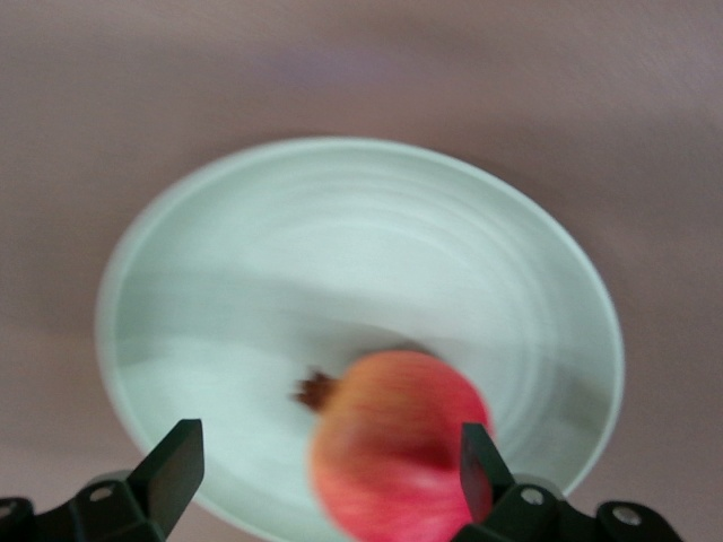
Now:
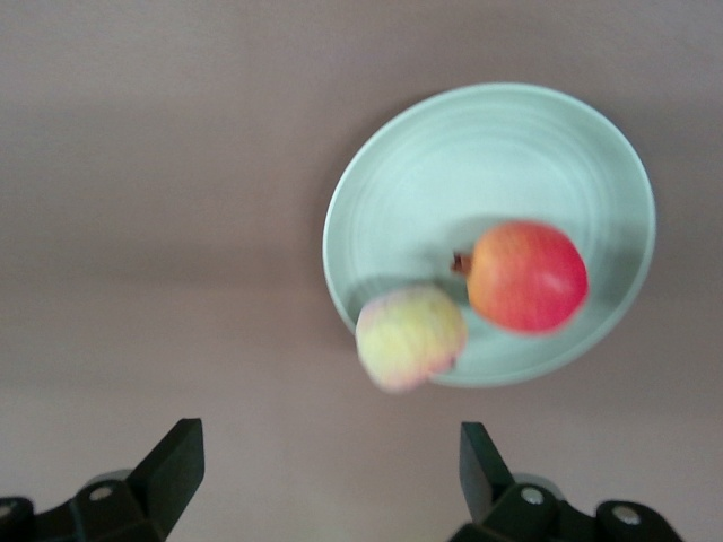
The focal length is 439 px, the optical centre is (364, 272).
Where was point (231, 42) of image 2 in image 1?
out of view
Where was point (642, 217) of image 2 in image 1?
[598, 364]
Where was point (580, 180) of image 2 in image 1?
[512, 295]
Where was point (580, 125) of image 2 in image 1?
[515, 219]
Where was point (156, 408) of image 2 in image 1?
out of view
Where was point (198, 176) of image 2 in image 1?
out of view
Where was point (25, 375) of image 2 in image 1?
out of view
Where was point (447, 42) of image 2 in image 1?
[320, 57]
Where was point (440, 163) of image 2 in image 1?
[303, 241]
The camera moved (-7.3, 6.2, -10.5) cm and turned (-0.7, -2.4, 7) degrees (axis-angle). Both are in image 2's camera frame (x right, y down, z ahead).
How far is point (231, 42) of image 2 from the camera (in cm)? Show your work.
In image 1: out of view, so can't triangulate
Depth by eye ~ 28.2 cm
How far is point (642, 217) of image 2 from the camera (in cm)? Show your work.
In image 1: (598, 364)
Lens distortion: small
With the camera's turn undone = (598, 364) rotated by (0.7, 2.4, -7) degrees = (631, 330)
Shift in y = 330 - 217 = 113 px
Pixels from centre = 330 - 272 = 58 px
Depth = (focal length * move down - pixels from centre * move ahead) / shift = (439 * 6.2 - 58 * (-10.5)) / 113 = (2721.8 - (-609)) / 113 = 3330.8 / 113 = 29.5 cm
